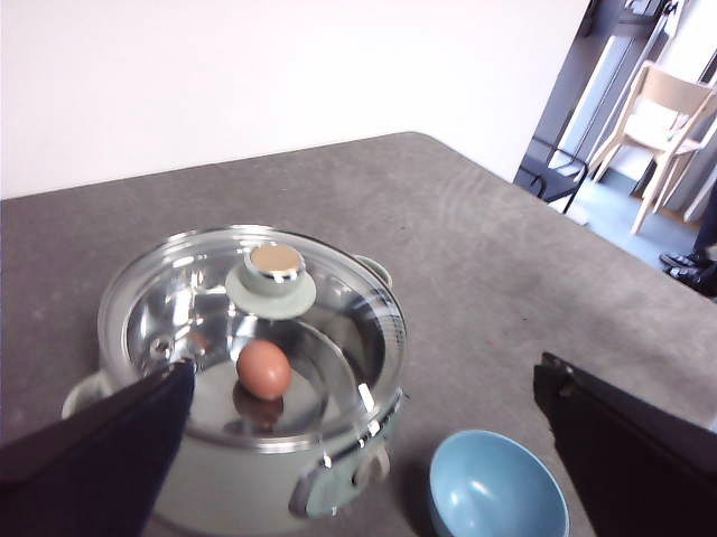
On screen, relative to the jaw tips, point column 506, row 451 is lower.
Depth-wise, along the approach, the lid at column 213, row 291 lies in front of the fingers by 33 cm.
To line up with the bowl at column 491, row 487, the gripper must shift right.
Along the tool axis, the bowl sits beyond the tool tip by 25 cm.
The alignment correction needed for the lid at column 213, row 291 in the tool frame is 15 cm to the left and 12 cm down.
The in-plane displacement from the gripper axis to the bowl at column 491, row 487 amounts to 11 cm to the right and 28 cm down.
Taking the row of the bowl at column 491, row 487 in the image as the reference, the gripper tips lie above it.
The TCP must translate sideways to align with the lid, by 15 cm to the left.
